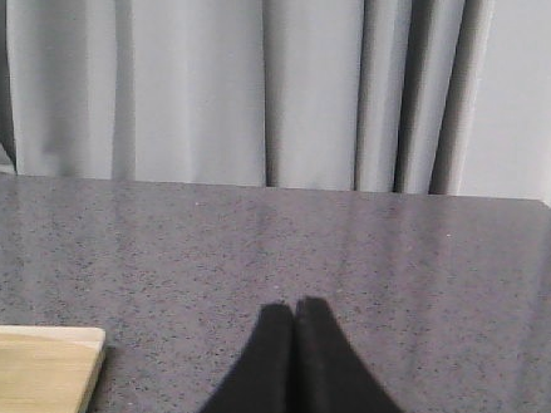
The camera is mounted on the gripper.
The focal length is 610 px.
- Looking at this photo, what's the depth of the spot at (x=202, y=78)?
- 70.7cm
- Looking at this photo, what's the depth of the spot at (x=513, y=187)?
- 77.4cm
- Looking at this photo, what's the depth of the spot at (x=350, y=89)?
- 71.5cm
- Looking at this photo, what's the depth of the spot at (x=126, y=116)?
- 75.3cm
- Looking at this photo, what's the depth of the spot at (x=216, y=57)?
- 69.8cm
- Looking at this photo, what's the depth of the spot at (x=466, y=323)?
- 49.6cm
